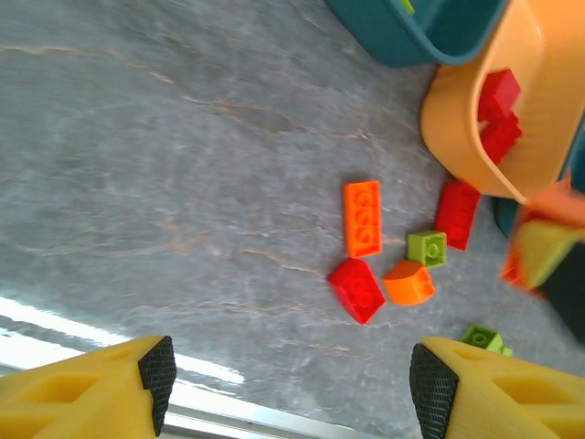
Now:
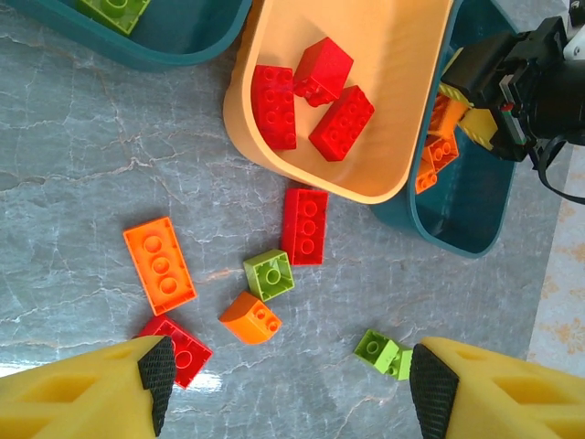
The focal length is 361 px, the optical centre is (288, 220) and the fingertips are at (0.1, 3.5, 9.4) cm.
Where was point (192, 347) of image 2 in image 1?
[374, 291]
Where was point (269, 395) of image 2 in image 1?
[397, 358]
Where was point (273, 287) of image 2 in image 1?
[431, 260]
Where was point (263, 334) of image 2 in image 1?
[417, 297]
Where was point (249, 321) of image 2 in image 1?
[411, 283]
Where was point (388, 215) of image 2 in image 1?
[507, 227]
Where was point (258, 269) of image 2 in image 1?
[426, 241]
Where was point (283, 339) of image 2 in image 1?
[417, 311]
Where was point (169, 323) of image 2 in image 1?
[365, 266]
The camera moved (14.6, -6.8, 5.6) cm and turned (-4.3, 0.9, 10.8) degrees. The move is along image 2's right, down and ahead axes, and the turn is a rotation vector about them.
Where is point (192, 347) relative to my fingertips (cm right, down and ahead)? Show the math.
In image 1: (374, 291)
Lens distortion: small
With the camera's turn undone = (374, 291) rotated by (4.3, -0.9, -10.8) degrees = (376, 247)
Disparity in x = 376 - 192 = 184 px
Pixels from centre = 376 - 288 = 88 px
Depth = (focal length * move right - pixels from centre * move ahead) / disparity = (361 * 14.6 - 88 * 5.6) / 184 = (5270.6 - 492.8) / 184 = 4777.8 / 184 = 26.0 cm
Right of the camera = (x - centre x) * depth / focal length = (192 - 288) * 26.0 / 361 = -6.9 cm
Down from the camera = (y - centre y) * depth / focal length = (347 - 220) * 26.0 / 361 = 9.1 cm
From the fingertips = (right, down, depth) - fingertips = (-6.9, 9.1, 26.0) - (0.1, 3.5, 9.4) = (-7.0, 5.6, 16.6) cm
Would the fingertips close on that exact spot? no
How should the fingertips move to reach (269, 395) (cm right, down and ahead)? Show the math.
In image 1: (397, 358)
Lens distortion: small
With the camera's turn undone = (397, 358) rotated by (4.3, -0.9, -10.8) degrees = (409, 306)
Disparity in x = 409 - 269 = 140 px
Pixels from centre = 409 - 288 = 121 px
Depth = (focal length * move right - pixels from centre * move ahead) / disparity = (361 * 14.6 - 121 * 5.6) / 140 = (5270.6 - 677.6) / 140 = 4593 / 140 = 32.8 cm
Right of the camera ~ -1.7 cm
Down from the camera ~ 16.1 cm
From the fingertips = (right, down, depth) - fingertips = (-1.7, 16.1, 32.8) - (0.1, 3.5, 9.4) = (-1.8, 12.6, 23.4) cm
Would the fingertips close on that exact spot? no
